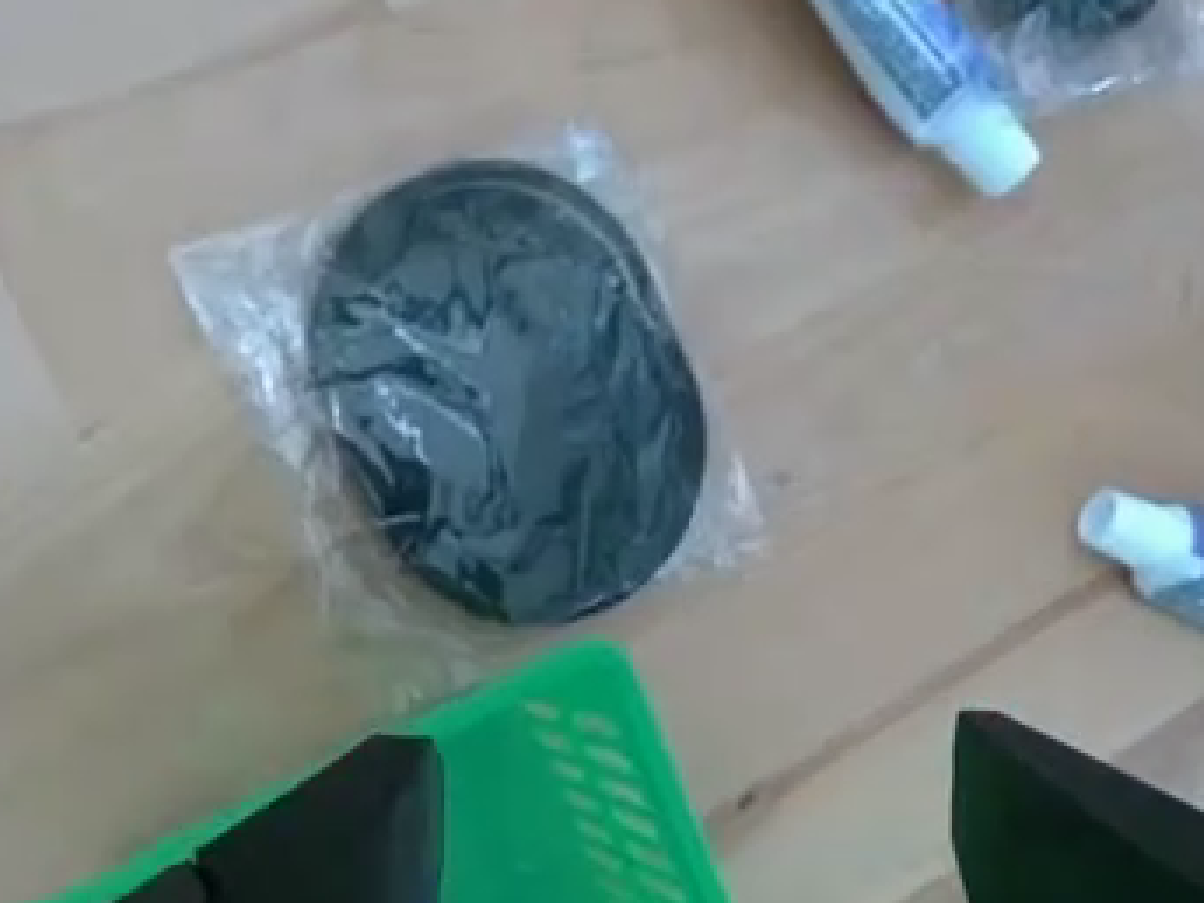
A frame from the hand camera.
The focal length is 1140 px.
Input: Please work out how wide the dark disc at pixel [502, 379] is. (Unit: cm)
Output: I'd put it at 7.7 centimeters.
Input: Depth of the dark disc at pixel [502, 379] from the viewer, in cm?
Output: Approximately 23.7 centimeters.
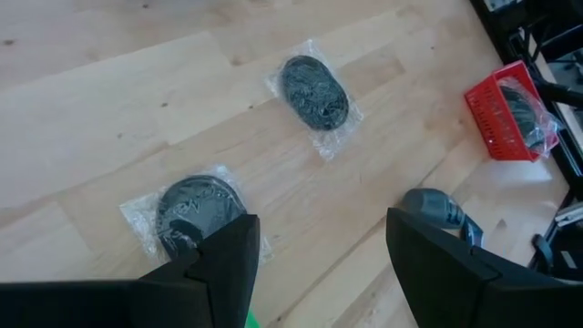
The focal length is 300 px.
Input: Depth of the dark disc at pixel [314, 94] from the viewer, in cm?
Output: Approximately 34.8 centimeters.
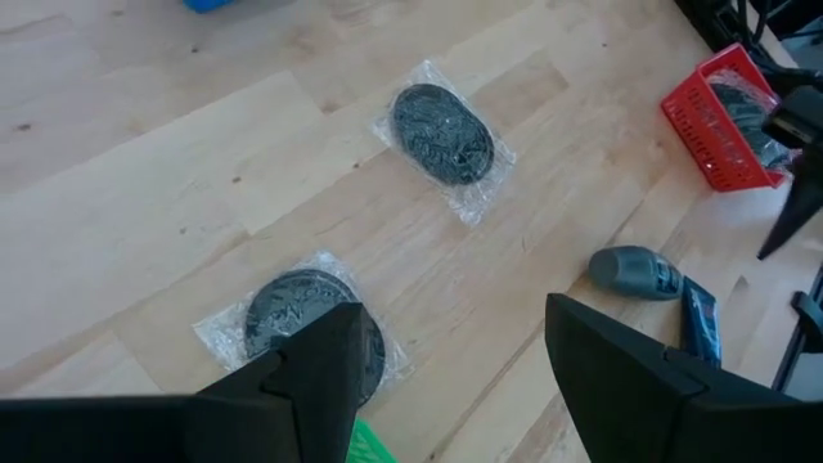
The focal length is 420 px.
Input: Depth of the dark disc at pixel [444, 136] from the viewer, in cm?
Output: Approximately 35.0 centimeters.
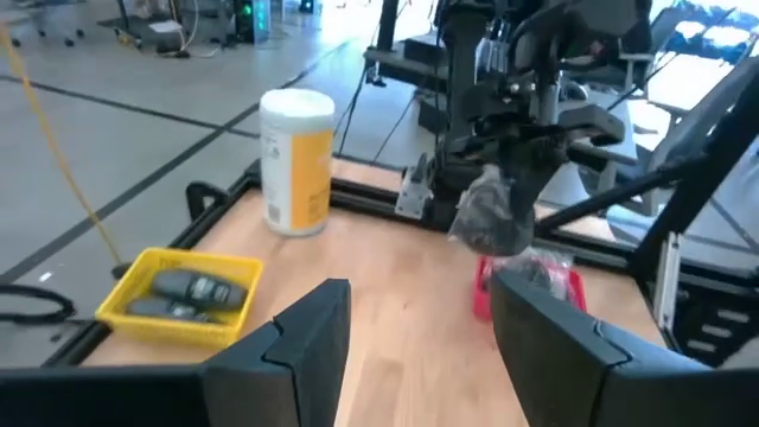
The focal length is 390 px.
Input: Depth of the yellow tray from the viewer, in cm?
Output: Approximately 50.2 centimeters.
